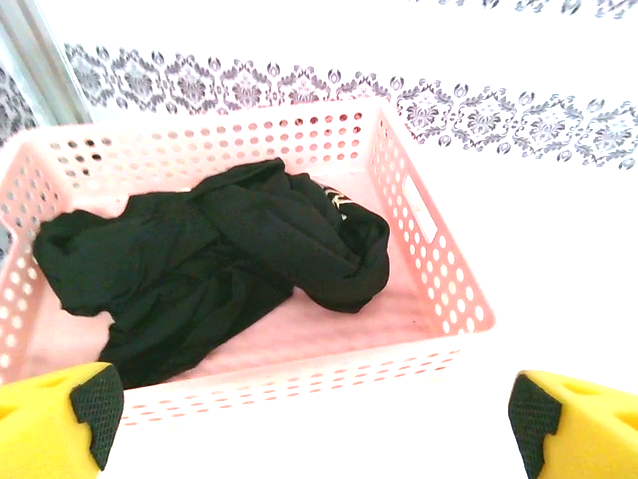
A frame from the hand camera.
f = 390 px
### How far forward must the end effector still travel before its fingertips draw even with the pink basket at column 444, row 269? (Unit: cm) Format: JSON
{"result_cm": 18}

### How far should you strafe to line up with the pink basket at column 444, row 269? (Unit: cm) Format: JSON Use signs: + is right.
{"right_cm": 9}

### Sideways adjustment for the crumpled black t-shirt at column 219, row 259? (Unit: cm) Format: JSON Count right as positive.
{"right_cm": -8}

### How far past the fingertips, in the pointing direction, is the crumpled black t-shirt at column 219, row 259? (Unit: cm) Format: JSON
{"result_cm": 22}

